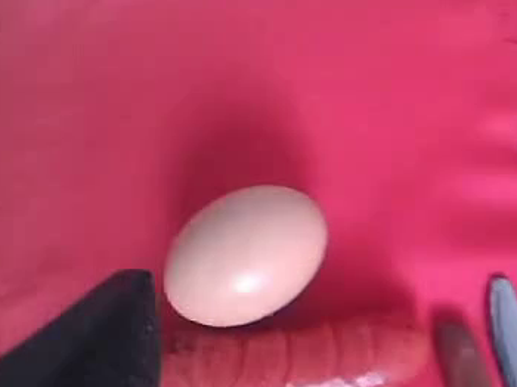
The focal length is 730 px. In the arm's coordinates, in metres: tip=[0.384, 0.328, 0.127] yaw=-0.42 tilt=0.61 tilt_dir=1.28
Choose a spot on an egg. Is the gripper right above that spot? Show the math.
Egg: at (251, 250)
Going straight down, the gripper lands at: (393, 315)
Gap right in the image ~ -0.046 m
Gap up in the image ~ 0.020 m
Image right, in the arm's axes = (cos(yaw), sin(yaw)) = (cos(-0.42), sin(-0.42)) = (0.913, -0.408)
Image up, in the arm's axes = (-sin(yaw), cos(yaw)) = (0.408, 0.913)
Move = gap right * image right + gap up * image up = -0.046 * (0.913, -0.408) + 0.020 * (0.408, 0.913) = (-0.034, 0.037) m
Goal = tip + move = (0.384, 0.328) + (-0.034, 0.037) = (0.350, 0.365) m
Distance to move = sqrt((-0.034)**2 + 0.037**2) = 0.050 m
Lined up (within 0.02 m)? 0.050 >= 0.02, so no
